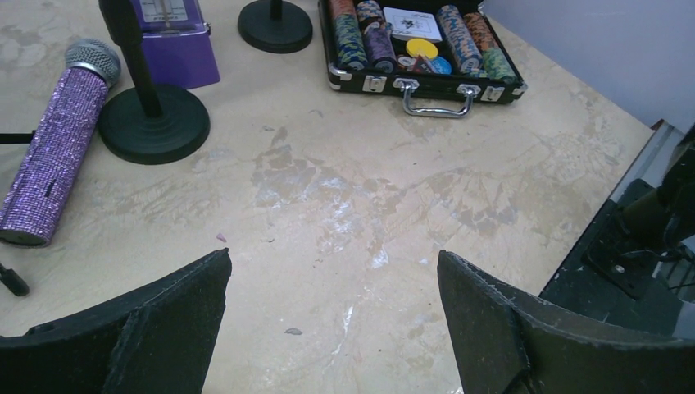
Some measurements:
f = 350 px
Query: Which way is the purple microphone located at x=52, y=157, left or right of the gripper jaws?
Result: left
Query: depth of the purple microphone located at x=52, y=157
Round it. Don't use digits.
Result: thirty-one centimetres
